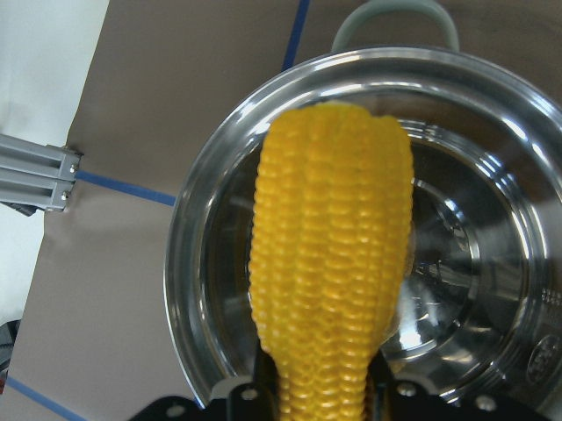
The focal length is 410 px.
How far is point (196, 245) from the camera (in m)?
0.26
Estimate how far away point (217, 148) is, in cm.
25.1
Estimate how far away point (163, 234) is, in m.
0.41
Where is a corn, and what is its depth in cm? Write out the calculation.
Pixel: (332, 210)
Endpoints: (251, 257), (403, 268)
Size in the image = √((403 − 251)² + (268 − 257)²) = 152 px
Actual size ≈ 4.9 cm
Distance = focal length × actual size / size in the image = 410 × 4.9 / 152 = 13.2 cm
